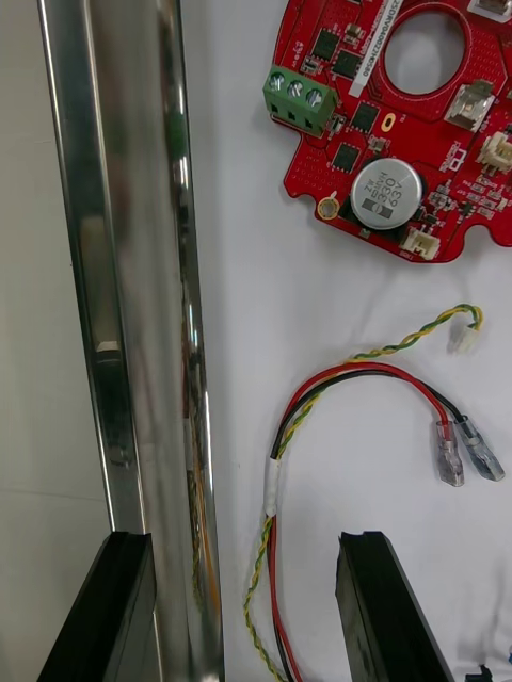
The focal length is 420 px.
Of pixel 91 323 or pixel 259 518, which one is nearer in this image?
pixel 91 323

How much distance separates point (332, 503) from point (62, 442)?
0.340 feet

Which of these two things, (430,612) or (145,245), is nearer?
(145,245)

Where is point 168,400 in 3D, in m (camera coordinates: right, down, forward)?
(-0.024, 0.018, 0.129)

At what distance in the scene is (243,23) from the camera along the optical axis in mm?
111

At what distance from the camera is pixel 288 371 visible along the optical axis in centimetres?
13.8

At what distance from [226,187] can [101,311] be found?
0.052 m

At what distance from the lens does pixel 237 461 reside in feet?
0.493

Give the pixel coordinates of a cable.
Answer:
[353, 370]

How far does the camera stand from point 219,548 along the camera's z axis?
162 millimetres

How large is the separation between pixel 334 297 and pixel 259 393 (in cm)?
4.0

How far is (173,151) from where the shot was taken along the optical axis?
0.378 ft

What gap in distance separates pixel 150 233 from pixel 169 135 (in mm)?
27

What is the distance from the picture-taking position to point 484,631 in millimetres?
159

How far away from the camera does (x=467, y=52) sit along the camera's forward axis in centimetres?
9.9

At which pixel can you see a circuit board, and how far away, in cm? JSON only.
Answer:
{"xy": [394, 128], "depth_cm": 10.7}

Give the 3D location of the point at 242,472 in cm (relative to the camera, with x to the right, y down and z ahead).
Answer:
(-0.1, 4.8, 15.1)

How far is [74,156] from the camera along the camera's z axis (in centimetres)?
9.7

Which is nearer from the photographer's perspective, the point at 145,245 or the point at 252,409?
the point at 145,245
